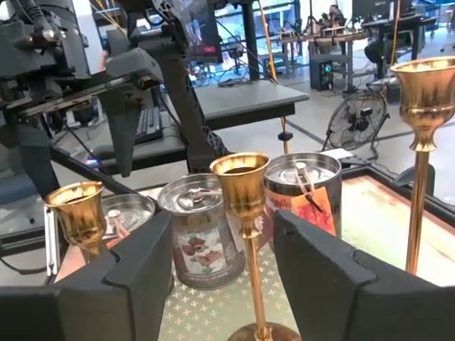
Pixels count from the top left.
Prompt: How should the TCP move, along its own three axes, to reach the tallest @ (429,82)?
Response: right 4.1 in, up 1.7 in and forward 2.5 in

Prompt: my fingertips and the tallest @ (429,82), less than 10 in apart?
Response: yes

